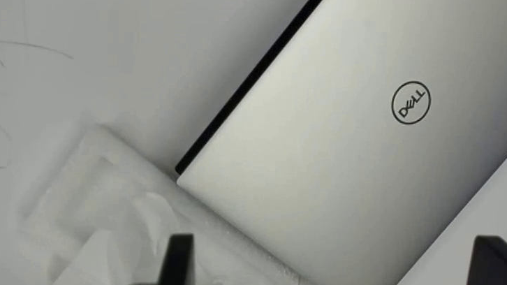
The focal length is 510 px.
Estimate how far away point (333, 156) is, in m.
0.429
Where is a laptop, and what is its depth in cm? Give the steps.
Pixel: (443, 38)
Opposite edges: (301, 10), (494, 169)
Size in pixels = √((494 - 301)² + (169 - 10)²) = 250 px
True size ≈ 21.7 cm
Depth = focal length × true size / size in pixels = 510 × 21.7 / 250 = 44.3 cm
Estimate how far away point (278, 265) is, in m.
0.471
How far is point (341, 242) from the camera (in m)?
0.445
